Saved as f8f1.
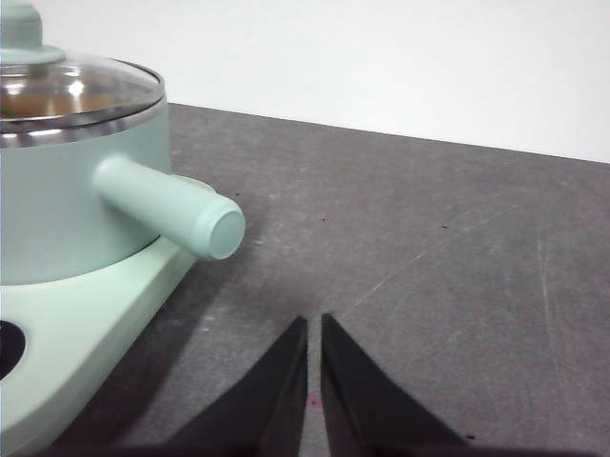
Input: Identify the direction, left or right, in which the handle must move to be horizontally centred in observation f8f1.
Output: right
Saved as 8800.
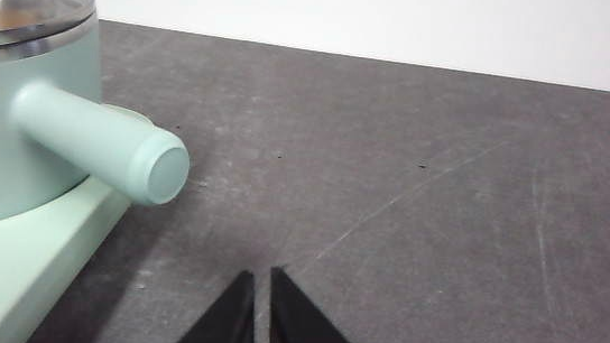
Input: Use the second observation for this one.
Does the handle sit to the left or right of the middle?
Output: left
